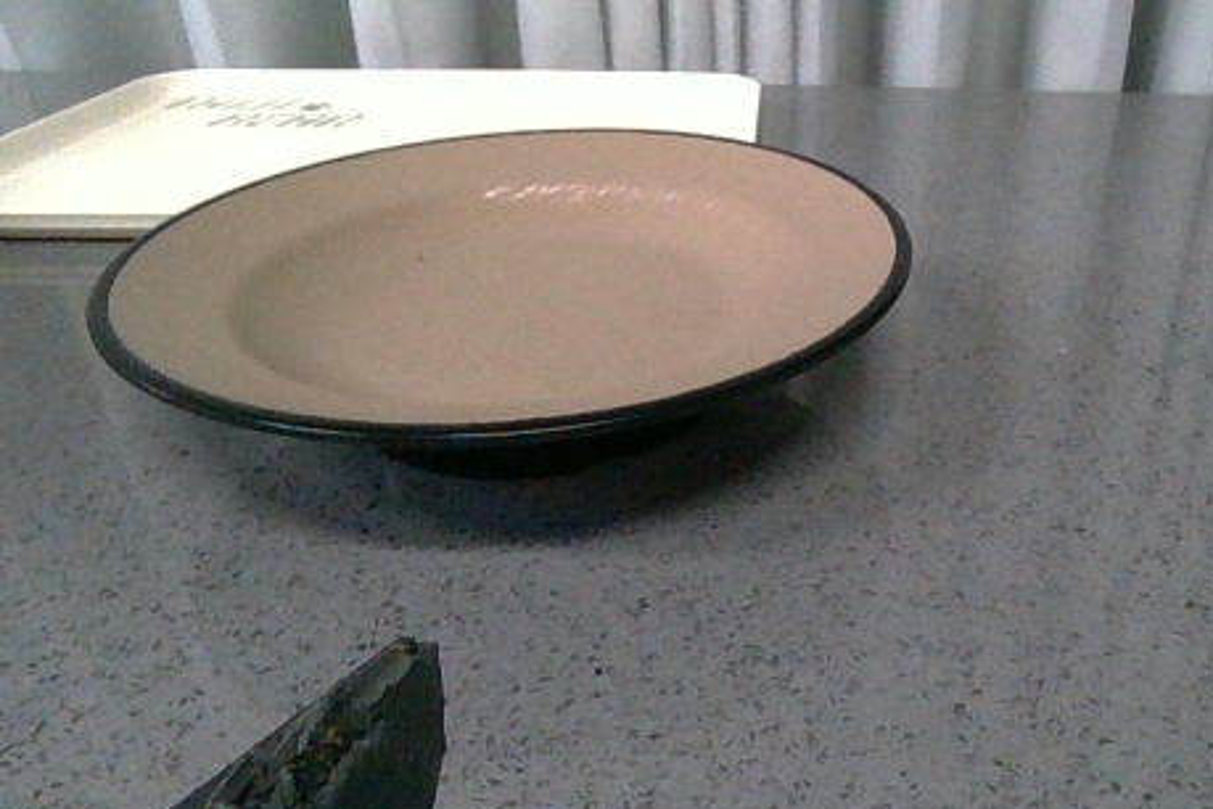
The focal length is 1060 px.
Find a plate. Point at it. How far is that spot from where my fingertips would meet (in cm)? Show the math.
Where the fingertips would meet: pixel (844, 672), depth ≈ 10.0 cm
Plate: pixel (471, 292), depth ≈ 34.9 cm
Ahead = object depth - fingertip depth = 34.9 - 10.0 = 24.9 cm
Right of the fingertips ≈ -10.4 cm
Down from the fingertips ≈ -7.0 cm
Total distance = sqrt(ahead^2 + right^2 + down^2) = sqrt(24.9^2 + (-10.4)^2 + (-7.0)^2) = 27.9 cm
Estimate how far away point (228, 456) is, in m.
0.295
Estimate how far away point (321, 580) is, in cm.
24.8
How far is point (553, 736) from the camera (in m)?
0.206
